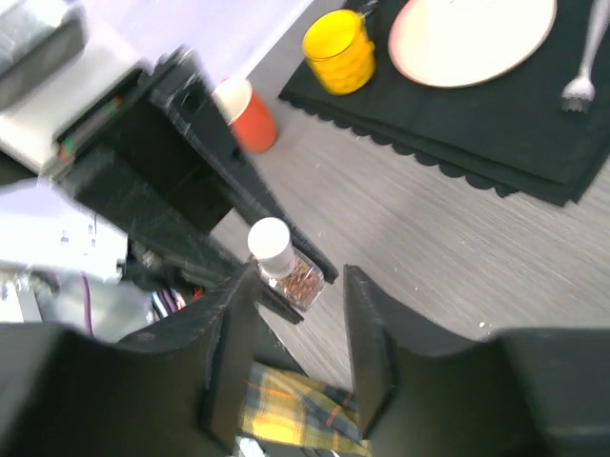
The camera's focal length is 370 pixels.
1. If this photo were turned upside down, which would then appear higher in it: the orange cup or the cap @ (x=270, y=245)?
The cap
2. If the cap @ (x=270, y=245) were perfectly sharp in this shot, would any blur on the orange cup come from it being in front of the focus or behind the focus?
Behind the focus
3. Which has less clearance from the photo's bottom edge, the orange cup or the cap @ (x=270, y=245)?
The cap
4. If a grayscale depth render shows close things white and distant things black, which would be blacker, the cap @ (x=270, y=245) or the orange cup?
The orange cup
